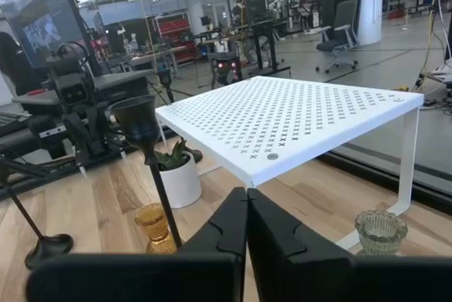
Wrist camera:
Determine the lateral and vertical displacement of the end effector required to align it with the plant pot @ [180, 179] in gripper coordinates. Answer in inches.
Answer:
left by 3.0 in, then down by 5.5 in
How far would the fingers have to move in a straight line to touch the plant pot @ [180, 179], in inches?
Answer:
around 13.5 in
